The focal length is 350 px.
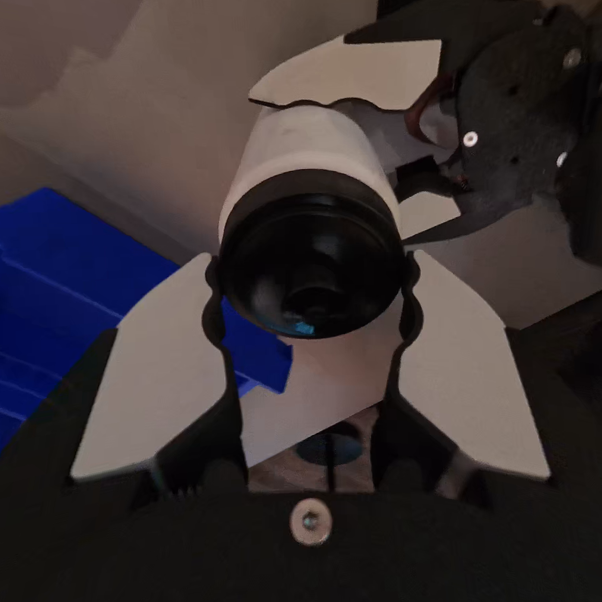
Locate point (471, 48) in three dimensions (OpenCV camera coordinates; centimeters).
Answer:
(6.9, -10.2, 13.0)

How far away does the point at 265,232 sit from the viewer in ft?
0.336

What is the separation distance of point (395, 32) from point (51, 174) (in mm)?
309

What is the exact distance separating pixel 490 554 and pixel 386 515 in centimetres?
1.4

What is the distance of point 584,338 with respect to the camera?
38.0 cm

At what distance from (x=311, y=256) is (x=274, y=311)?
0.084ft

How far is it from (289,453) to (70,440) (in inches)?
88.13

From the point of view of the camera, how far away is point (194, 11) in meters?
0.226

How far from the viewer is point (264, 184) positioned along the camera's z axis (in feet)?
0.352

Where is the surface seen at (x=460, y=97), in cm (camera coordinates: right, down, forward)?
(6.8, -8.7, 13.9)

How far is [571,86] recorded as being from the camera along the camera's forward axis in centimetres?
12.7

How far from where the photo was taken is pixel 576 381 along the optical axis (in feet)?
1.217

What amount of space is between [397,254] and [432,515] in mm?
77

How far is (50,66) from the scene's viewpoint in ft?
0.826

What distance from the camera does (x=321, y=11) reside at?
223 millimetres

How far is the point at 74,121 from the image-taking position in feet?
0.912

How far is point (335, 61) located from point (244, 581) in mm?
173

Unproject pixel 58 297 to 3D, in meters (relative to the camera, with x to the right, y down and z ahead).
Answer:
(-0.269, -0.007, 0.403)
